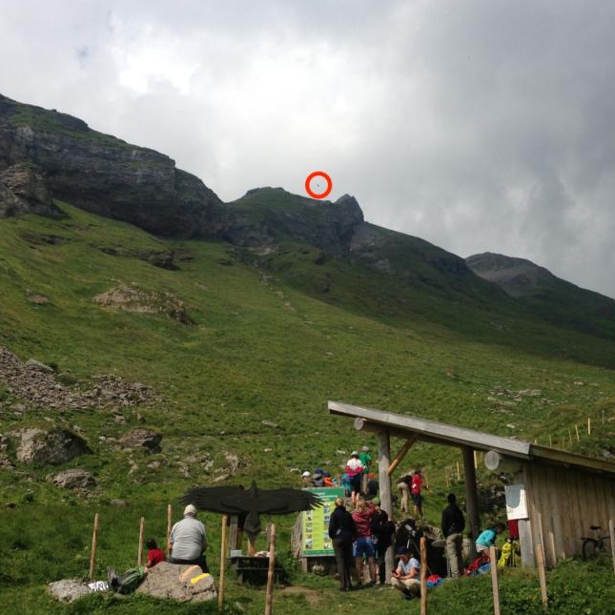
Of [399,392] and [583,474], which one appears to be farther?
[399,392]

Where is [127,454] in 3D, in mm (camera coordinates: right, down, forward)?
(-9395, 7670, 35969)

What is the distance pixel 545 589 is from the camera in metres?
13.1

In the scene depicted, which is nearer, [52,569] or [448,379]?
[52,569]

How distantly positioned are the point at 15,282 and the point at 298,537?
59.2 metres

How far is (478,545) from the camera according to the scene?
16.6 m

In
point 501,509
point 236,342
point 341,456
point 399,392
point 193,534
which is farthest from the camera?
point 236,342

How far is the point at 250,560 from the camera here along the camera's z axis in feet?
57.6

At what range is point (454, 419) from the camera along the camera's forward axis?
169ft

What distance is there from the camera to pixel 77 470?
31.5 meters

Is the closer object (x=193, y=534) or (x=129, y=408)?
(x=193, y=534)

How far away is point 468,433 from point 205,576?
7.04 meters

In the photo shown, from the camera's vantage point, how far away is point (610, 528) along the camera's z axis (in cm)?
1475

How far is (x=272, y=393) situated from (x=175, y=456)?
19833 millimetres

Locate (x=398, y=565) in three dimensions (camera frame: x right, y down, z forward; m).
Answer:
(2.21, 6.32, 16.73)

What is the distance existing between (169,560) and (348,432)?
32.1 meters

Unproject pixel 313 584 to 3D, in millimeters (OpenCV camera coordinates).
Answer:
(151, 7283, 17980)

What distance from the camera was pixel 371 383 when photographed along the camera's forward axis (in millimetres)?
63538

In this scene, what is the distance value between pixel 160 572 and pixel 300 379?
48.6 m

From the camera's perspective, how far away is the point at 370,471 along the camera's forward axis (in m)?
31.4

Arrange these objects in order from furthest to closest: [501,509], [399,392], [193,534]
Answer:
[399,392]
[501,509]
[193,534]

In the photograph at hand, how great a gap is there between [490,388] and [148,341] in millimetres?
32504

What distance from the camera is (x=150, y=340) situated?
6646 centimetres
